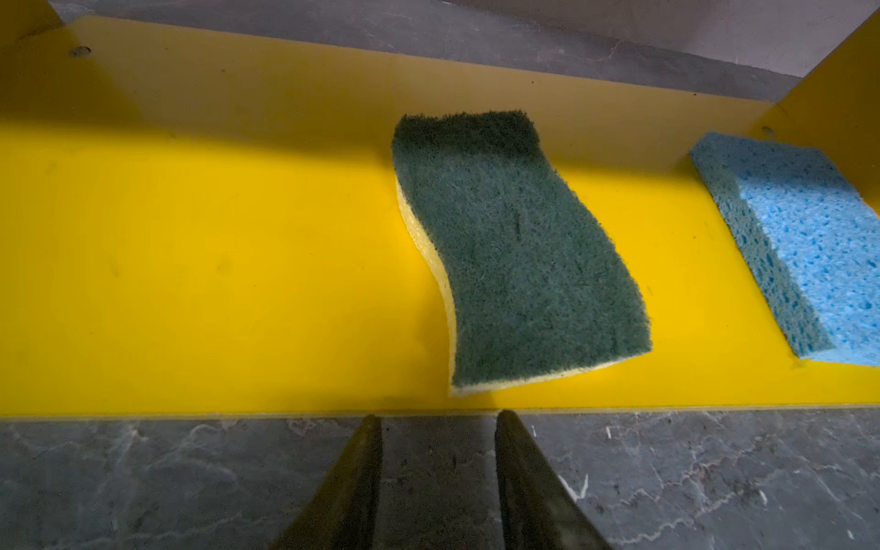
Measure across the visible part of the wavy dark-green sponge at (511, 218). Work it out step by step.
True size ≈ 10.9 cm
Endpoints: (483, 112), (555, 378)
Size in pixels = √((555 − 483)² + (378 − 112)²) = 276 px
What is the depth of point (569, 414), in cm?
11.7
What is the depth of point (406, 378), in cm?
10.5
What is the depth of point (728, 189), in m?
0.16
